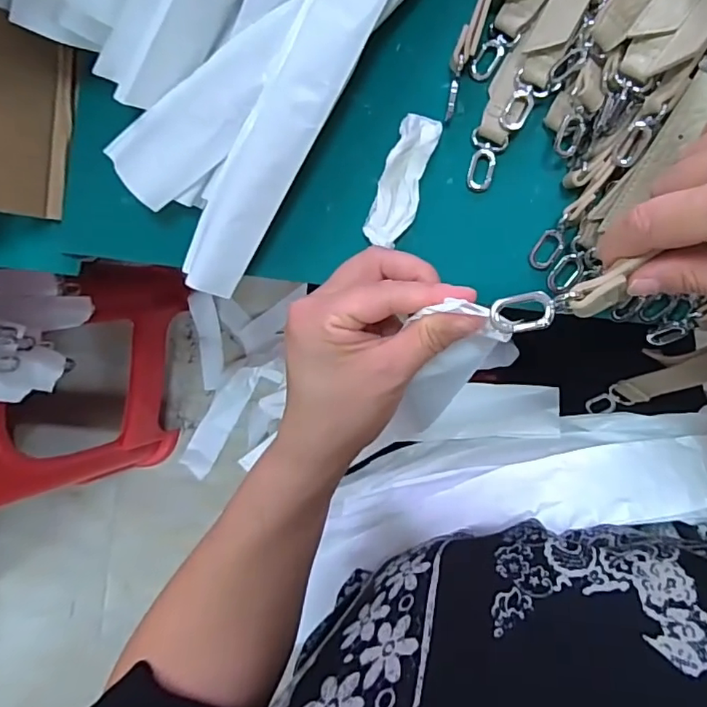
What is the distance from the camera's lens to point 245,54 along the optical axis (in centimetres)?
35.0

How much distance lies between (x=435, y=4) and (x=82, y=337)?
1105 mm

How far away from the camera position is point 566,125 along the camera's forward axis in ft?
1.058

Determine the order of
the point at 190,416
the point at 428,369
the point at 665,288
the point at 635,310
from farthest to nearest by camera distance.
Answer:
the point at 190,416 → the point at 635,310 → the point at 428,369 → the point at 665,288

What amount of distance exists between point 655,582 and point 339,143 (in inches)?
12.61

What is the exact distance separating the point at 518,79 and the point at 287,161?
0.542 feet

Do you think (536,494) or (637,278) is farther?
(536,494)

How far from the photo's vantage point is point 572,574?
254 mm

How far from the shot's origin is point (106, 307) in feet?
3.299

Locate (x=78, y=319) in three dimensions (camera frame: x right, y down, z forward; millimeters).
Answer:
(-330, -51, 755)

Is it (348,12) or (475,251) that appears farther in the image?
(475,251)

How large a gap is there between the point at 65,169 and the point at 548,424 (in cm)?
42.7

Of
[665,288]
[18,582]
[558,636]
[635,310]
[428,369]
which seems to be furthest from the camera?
[18,582]

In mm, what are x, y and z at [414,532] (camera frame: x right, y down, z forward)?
(51, 129, 425)

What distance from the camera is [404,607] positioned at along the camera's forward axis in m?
0.264

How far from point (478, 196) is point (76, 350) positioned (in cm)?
110.9

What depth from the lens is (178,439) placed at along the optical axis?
1267mm

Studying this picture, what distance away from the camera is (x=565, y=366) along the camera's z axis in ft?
1.572

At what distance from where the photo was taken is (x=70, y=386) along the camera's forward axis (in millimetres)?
1326

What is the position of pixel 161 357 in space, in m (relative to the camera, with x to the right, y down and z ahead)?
(-0.350, -0.005, 1.142)

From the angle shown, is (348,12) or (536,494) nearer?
(348,12)

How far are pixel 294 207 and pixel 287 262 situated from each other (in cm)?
3.9

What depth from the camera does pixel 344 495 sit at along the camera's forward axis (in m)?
0.505
